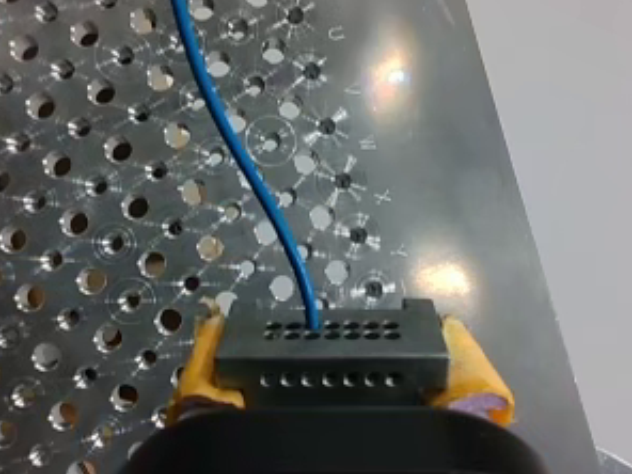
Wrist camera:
> If you measured straight from the perforated table at 26,193 to the spot at 468,203 with a ruler, what would you get?
15.0 cm
> Quick one: depth of the black connector at 329,353?
10.4 cm
> Please verify whether the lens is less than 9 cm from the perforated table at 26,193. Return a boolean.
False
> how far away is the spot at 346,41 from the camera in this shot
22.9 cm
